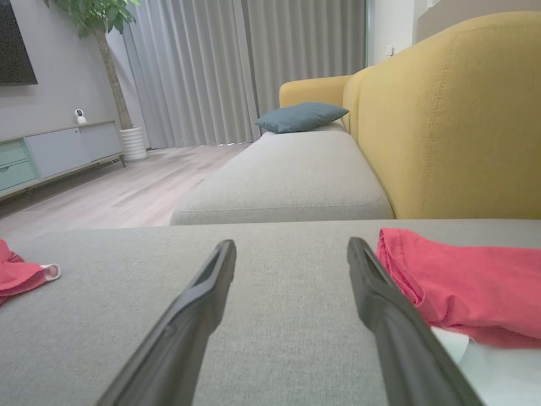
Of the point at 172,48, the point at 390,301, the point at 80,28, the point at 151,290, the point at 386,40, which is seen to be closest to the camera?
the point at 390,301

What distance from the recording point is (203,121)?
395.0cm

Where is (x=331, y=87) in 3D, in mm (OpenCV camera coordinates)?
(589, -1097, 2705)

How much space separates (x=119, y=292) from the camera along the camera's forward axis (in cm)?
32.2

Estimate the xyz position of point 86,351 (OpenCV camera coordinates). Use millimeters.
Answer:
(-167, 134, 247)

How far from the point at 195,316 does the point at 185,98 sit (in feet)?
13.806

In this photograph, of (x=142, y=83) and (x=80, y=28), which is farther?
(x=142, y=83)

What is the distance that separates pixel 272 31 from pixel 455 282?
3.864m

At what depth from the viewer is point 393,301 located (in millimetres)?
74

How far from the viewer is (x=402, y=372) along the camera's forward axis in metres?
0.058

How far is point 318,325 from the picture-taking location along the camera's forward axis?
234mm

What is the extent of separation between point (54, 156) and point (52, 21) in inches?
56.58

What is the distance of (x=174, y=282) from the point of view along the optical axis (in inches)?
12.77

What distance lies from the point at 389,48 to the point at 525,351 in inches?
96.21

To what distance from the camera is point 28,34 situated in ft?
8.277

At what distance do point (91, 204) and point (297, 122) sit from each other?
1531 mm

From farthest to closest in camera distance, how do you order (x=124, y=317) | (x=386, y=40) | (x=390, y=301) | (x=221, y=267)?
1. (x=386, y=40)
2. (x=124, y=317)
3. (x=221, y=267)
4. (x=390, y=301)

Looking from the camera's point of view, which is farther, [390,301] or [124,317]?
[124,317]

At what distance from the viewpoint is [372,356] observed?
20.0 centimetres

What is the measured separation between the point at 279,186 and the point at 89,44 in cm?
358.5

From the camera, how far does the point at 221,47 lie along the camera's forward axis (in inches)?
141.10

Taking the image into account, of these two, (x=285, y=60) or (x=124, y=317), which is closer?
(x=124, y=317)

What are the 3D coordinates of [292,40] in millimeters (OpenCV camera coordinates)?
(266, -1930, 3439)
